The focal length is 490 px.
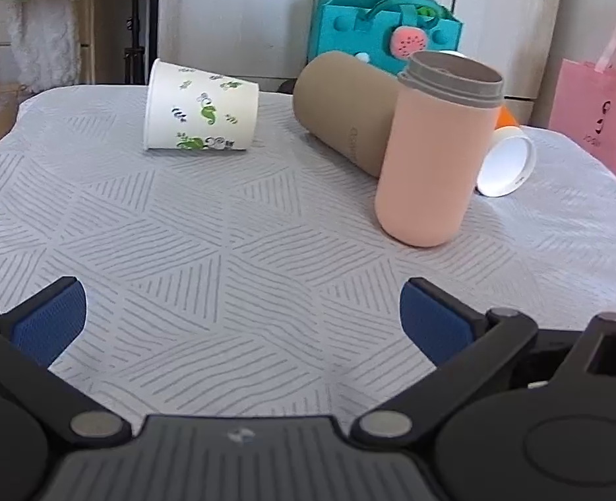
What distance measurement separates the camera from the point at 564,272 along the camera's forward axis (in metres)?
0.307

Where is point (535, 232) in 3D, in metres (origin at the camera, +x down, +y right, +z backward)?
(-0.008, 0.173, -0.347)

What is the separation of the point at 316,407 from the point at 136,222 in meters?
0.157

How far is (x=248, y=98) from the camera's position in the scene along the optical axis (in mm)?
340

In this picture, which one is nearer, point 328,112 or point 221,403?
point 221,403

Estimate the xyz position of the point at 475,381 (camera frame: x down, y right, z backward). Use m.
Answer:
(0.022, 0.028, -0.077)

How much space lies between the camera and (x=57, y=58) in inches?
35.82

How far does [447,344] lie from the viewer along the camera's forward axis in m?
0.120

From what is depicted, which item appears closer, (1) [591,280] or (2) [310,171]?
(1) [591,280]

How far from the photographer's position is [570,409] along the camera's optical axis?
6.5 cm

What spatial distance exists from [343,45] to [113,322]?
78.8 cm

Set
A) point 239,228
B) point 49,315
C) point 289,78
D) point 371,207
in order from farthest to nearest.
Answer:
point 289,78
point 371,207
point 239,228
point 49,315

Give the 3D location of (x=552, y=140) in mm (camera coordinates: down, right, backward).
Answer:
(-115, 291, -520)

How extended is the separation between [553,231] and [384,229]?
149 mm

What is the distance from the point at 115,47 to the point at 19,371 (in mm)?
1293

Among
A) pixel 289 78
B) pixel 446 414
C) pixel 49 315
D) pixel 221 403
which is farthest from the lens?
pixel 289 78

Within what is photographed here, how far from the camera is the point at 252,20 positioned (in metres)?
0.975

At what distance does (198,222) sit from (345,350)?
4.87 inches

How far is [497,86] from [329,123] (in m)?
0.152

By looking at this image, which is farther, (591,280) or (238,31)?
(238,31)

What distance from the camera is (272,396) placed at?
0.669ft

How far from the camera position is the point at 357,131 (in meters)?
0.348

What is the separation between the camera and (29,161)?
309 mm
